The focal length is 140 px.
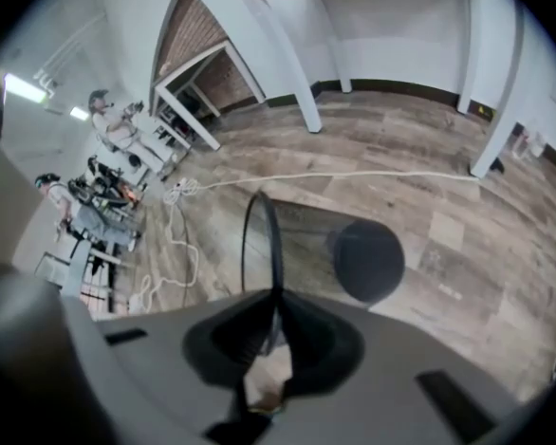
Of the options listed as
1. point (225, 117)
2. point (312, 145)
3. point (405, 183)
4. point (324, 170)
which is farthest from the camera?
point (225, 117)

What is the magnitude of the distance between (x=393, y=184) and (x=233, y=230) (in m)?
0.649

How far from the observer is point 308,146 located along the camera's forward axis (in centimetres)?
63.9

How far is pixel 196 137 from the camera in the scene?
194.4 cm

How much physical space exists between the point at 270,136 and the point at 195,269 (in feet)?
2.954

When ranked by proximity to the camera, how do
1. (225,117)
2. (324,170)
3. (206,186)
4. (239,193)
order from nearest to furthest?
(324,170) → (239,193) → (206,186) → (225,117)

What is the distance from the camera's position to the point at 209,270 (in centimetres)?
59.1

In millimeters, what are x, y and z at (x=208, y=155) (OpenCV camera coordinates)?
(-679, -657, 1227)

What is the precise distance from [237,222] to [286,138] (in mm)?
556

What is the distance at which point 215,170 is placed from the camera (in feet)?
3.207

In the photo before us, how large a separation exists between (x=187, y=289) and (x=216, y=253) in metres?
0.264

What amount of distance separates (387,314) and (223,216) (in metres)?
0.749

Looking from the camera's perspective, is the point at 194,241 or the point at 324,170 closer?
the point at 324,170

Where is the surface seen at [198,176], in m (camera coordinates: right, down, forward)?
(-0.684, -0.402, 1.103)

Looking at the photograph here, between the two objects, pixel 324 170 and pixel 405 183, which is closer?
pixel 405 183

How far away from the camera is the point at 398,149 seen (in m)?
0.426

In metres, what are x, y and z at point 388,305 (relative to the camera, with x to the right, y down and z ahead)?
(0.282, 0.211, 0.281)

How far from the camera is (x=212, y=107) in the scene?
1.782m

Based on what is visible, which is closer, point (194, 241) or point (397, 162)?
point (397, 162)

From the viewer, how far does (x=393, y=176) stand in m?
0.402

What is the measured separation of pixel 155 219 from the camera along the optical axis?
1.271m

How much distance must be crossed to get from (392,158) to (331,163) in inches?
9.45

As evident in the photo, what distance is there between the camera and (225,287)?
1.698 ft
